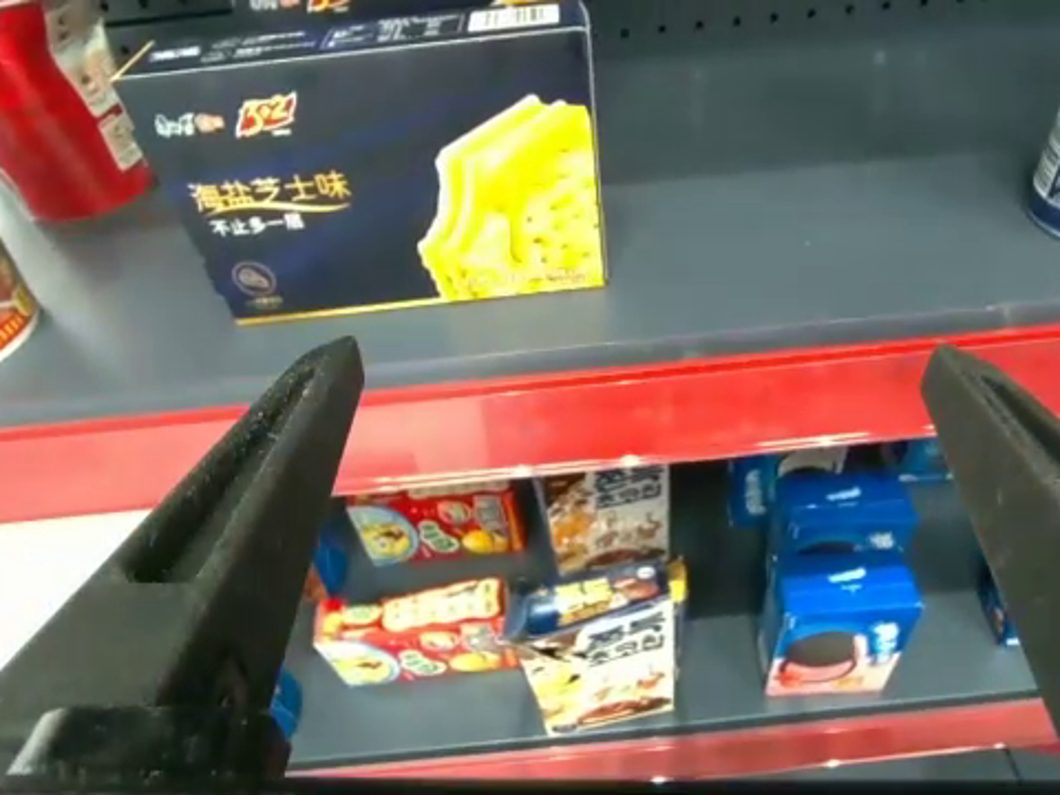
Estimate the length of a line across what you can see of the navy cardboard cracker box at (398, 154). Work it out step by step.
True size: about 15.8 cm
Edge pixels: (162, 178), (597, 135)
Size in the image = sqrt((597 - 162)^2 + (178 - 135)^2) = 437 px
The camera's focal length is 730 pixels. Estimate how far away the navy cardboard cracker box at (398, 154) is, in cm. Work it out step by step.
Distance = focal length * true size / size in the image = 730 * 15.8 / 437 = 26.4 cm
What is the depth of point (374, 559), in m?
0.677
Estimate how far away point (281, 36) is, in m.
0.253
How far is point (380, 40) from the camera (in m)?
0.238
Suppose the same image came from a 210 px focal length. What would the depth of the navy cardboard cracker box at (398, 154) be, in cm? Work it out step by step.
Distance = focal length * true size / size in the image = 210 * 15.8 / 437 = 7.6 cm
